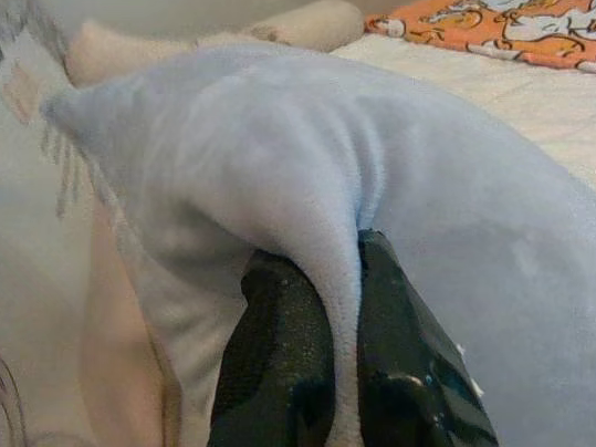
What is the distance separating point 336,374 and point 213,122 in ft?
0.236

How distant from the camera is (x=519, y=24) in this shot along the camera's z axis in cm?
95.0

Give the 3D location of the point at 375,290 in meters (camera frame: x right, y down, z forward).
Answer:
(0.012, 0.010, 0.069)

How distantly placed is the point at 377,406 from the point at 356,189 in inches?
1.67

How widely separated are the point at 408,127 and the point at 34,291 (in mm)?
298

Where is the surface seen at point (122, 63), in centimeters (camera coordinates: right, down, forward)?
(-37.5, -34.2, 95.0)

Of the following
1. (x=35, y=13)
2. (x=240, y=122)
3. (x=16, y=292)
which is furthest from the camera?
(x=35, y=13)

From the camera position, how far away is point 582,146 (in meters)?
0.584

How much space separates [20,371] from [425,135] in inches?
10.08

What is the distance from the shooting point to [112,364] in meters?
0.370

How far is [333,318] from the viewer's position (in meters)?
0.069

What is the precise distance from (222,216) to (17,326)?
0.806 ft

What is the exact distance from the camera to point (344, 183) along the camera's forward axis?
0.085 meters

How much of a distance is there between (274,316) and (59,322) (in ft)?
1.037

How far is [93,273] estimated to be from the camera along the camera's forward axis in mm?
437

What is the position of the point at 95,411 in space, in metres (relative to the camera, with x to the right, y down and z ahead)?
(-0.138, 0.128, 0.305)

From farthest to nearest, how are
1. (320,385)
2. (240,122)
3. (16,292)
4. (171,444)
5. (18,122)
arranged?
(18,122) > (171,444) > (16,292) > (240,122) > (320,385)

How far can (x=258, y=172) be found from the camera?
0.086 meters

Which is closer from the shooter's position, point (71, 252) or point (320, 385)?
point (320, 385)

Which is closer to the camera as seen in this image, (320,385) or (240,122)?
(320,385)

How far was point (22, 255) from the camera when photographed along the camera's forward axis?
32.5cm

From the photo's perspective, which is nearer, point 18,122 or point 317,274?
point 317,274

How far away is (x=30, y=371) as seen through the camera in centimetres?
26.2
